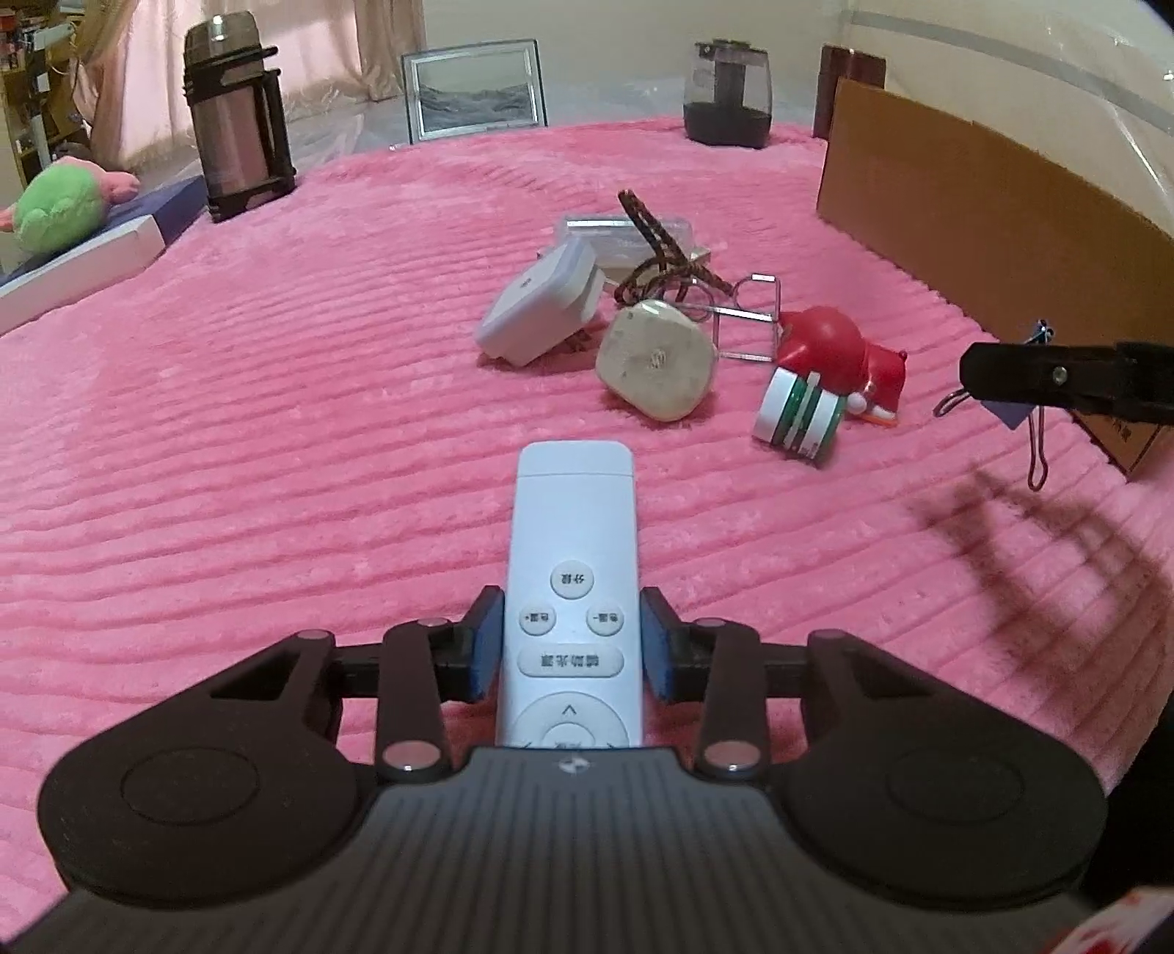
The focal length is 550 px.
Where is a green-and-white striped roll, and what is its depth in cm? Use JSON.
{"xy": [797, 415], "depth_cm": 20.3}
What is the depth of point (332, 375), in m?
0.28
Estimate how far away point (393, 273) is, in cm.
35.9
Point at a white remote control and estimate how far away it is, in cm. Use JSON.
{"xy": [571, 580], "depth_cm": 14.6}
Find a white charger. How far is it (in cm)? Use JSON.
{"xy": [536, 305], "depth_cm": 24.0}
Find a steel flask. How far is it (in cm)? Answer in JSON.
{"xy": [235, 118], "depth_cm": 48.5}
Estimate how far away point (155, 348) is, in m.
0.32
